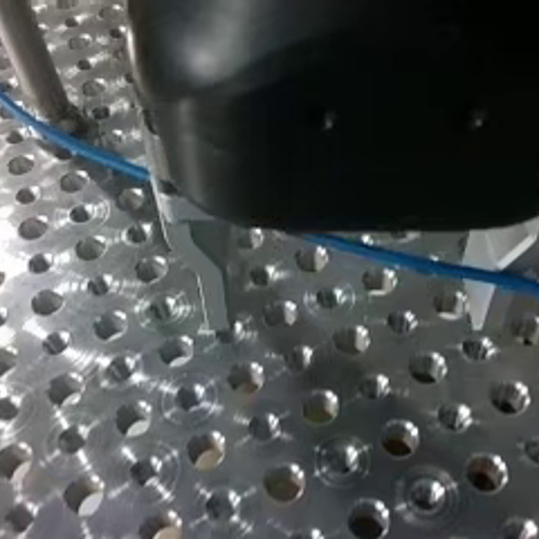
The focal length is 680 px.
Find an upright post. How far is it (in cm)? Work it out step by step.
Position in the image: (30, 61)
Edges: (17, 71), (50, 57)
Apparent size = √((50 - 17)² + (71 - 57)²) = 36 px
Real size ≈ 1.0 cm
Distance = focal length · real size / apparent size = 680 · 1.0 / 36 = 18.9 cm
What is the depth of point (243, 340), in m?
0.177
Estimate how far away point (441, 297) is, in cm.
18.0
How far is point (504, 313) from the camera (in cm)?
17.0
